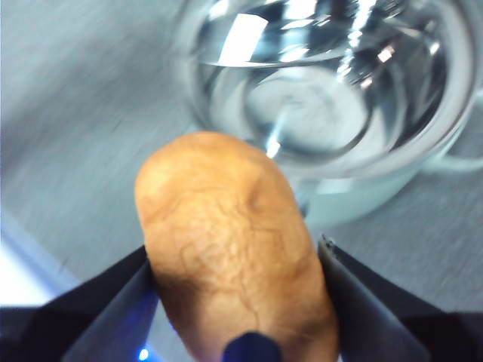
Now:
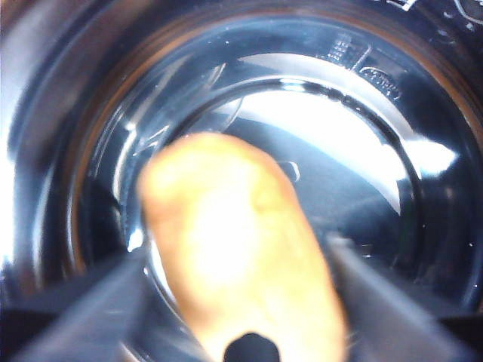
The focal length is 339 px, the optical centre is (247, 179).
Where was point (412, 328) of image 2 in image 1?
on the gripper
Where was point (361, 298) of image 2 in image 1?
on the gripper
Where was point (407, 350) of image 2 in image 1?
on the gripper
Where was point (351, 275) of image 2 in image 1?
on the gripper
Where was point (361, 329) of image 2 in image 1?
on the gripper
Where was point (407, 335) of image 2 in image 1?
on the gripper
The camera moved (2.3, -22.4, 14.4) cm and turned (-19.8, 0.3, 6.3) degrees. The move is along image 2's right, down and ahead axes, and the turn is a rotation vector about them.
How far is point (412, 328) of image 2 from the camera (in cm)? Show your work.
Match in image 1: it moves with the camera, so can't triangulate
Depth ≈ 8.2 cm
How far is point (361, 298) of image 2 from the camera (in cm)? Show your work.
Match in image 1: it moves with the camera, so can't triangulate
Depth ≈ 10.6 cm
